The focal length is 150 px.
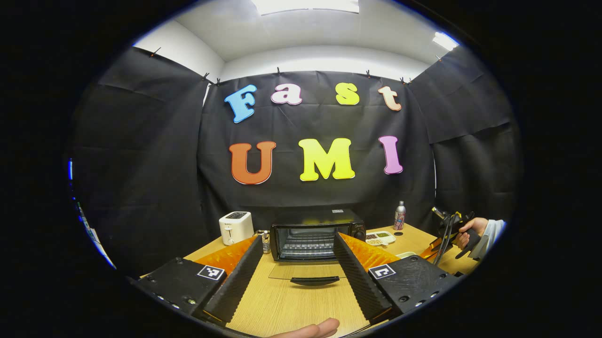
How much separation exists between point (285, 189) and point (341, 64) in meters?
1.306

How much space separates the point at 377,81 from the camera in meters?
0.872

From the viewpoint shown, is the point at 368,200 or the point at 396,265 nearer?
the point at 396,265

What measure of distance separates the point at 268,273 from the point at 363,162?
82.1 cm

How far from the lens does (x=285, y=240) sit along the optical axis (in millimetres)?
580

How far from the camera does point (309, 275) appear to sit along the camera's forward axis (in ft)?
1.244

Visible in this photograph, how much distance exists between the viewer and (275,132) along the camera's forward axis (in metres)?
0.930

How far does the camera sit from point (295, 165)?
0.900 m

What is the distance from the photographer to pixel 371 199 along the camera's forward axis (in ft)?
2.723

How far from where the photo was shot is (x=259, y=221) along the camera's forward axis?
0.855 m

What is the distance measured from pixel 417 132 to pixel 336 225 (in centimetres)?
93.6

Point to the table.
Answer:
[282, 305]

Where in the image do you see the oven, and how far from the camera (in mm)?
(317, 234), 661 mm

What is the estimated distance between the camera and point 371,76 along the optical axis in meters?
0.880

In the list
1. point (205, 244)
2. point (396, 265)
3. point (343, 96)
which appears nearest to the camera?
point (396, 265)

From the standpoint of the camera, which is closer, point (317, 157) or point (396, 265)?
point (396, 265)

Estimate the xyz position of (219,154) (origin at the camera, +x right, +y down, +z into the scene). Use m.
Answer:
(-0.522, -0.132, 0.888)

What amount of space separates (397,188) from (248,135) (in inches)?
41.45

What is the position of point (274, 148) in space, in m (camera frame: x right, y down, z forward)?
(-0.154, -0.169, 0.920)
